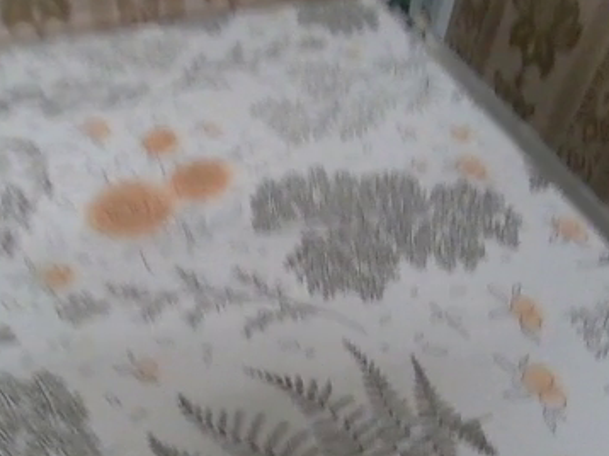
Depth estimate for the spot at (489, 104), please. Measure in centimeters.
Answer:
43.2cm.
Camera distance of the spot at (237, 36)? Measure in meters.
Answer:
0.445m.
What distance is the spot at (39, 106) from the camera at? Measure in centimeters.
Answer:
37.5cm.
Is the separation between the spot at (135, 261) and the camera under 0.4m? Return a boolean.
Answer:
True
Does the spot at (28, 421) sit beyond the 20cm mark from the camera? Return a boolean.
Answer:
True
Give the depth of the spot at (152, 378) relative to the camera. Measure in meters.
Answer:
0.255m.
